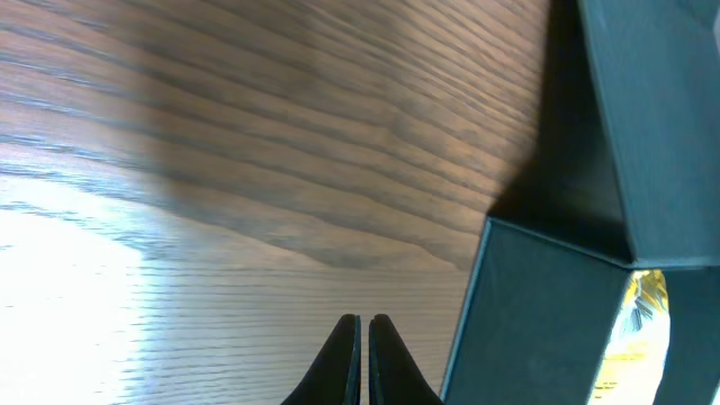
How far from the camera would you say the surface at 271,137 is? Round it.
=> From the lens, the surface at 271,137 is about 15 cm away.
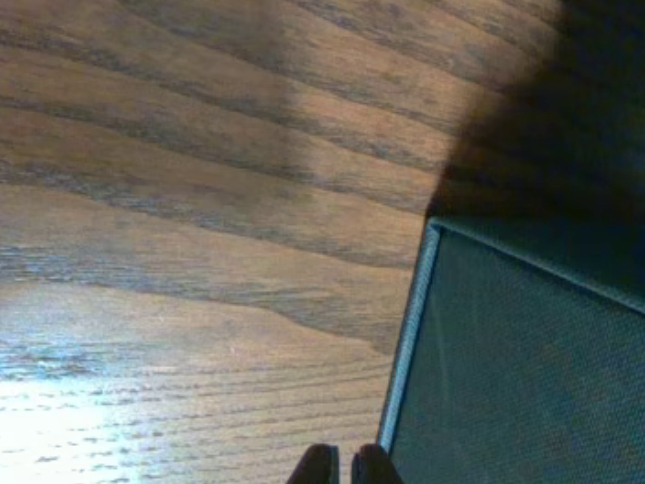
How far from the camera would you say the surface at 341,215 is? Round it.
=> From the lens, the surface at 341,215 is about 13 cm away.
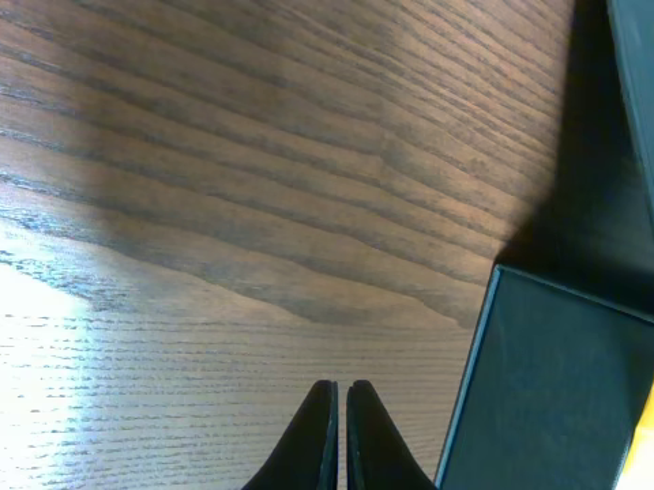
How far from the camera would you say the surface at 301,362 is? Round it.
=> From the lens, the surface at 301,362 is about 18 cm away.
